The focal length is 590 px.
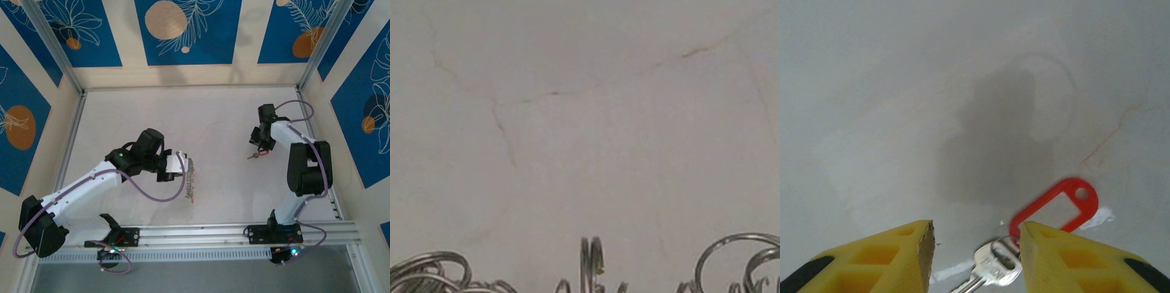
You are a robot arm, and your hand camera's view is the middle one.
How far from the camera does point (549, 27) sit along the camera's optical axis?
32.7 cm

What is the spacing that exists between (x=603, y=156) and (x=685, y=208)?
48 mm

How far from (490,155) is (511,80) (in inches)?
1.71

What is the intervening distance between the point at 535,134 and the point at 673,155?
73mm

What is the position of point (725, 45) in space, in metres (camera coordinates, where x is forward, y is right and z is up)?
(0.298, 0.072, 0.052)

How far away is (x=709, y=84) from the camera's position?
0.966 feet

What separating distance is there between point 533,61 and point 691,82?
88mm

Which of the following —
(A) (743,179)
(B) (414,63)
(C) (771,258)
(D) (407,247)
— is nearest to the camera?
(C) (771,258)

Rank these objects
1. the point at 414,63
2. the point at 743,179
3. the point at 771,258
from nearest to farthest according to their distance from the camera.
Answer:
the point at 771,258 → the point at 743,179 → the point at 414,63

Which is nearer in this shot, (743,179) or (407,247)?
(743,179)

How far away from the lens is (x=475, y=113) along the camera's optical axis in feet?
1.055

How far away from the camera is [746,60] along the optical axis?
0.963 feet

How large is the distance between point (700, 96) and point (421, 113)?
15.4 cm

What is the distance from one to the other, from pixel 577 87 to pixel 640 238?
0.287ft

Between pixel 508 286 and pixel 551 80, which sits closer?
pixel 508 286

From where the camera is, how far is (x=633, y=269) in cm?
27.5

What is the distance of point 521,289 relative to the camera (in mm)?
284

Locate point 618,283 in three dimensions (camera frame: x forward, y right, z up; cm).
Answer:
(27.5, 1.6, -6.3)

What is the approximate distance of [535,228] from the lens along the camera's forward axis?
292 millimetres

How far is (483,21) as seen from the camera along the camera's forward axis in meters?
0.339

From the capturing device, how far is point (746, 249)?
10.48 inches

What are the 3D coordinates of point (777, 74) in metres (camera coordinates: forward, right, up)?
(0.287, 0.095, 0.035)

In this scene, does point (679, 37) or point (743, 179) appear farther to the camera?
point (679, 37)
